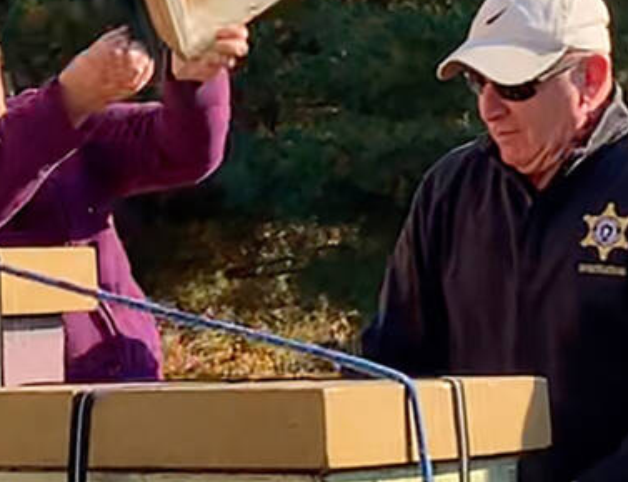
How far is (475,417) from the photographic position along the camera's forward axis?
242 centimetres

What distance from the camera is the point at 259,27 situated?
1441cm

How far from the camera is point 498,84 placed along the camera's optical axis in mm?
3665

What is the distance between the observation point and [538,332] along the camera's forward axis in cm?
365

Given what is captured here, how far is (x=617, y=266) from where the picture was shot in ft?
11.7

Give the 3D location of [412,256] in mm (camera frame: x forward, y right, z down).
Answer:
(3981, 176, 27)

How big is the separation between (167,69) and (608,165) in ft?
2.77

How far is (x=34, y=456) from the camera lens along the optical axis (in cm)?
230

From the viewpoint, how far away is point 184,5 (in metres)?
2.95

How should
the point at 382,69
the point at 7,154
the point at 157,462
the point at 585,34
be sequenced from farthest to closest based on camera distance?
the point at 382,69 > the point at 585,34 > the point at 7,154 > the point at 157,462

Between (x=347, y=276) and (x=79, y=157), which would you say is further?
(x=347, y=276)

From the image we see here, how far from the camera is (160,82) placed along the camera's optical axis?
337 centimetres

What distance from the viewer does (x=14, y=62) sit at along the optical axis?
14.9 meters

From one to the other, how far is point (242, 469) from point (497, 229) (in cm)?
165

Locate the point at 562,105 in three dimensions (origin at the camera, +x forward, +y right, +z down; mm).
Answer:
(3672, 409, -222)

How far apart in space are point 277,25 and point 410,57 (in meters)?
1.69

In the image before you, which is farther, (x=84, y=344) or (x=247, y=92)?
(x=247, y=92)

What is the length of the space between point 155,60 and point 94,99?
0.35 ft

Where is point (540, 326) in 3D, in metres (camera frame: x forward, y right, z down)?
(3.65, 0.37, 0.14)

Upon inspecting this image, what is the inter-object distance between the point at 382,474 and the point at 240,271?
44.0 ft

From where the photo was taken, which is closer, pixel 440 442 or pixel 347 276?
pixel 440 442

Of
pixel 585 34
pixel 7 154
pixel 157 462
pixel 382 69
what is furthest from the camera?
pixel 382 69

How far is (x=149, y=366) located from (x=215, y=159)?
13.2 inches
